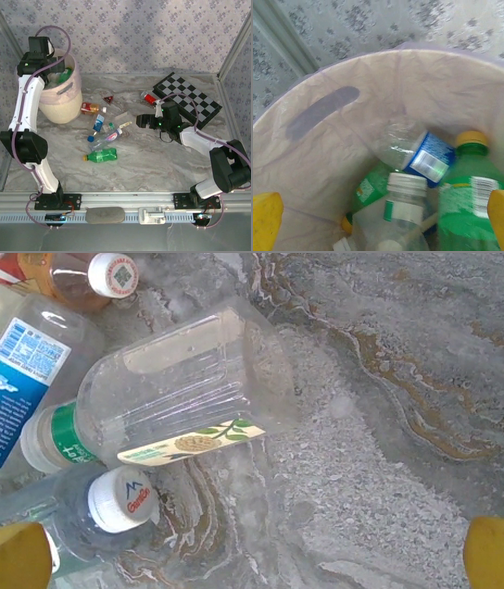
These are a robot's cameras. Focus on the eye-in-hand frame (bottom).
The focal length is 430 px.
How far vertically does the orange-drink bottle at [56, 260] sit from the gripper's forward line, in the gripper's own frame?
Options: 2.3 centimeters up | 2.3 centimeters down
2.3 centimeters up
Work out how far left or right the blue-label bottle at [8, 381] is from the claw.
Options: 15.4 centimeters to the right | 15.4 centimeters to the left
15.4 centimeters to the left
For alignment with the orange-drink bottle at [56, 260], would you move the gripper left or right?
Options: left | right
left
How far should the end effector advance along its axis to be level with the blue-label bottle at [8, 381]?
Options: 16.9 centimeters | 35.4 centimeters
16.9 centimeters
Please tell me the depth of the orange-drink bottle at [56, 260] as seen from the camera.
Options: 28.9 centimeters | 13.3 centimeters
28.9 centimeters
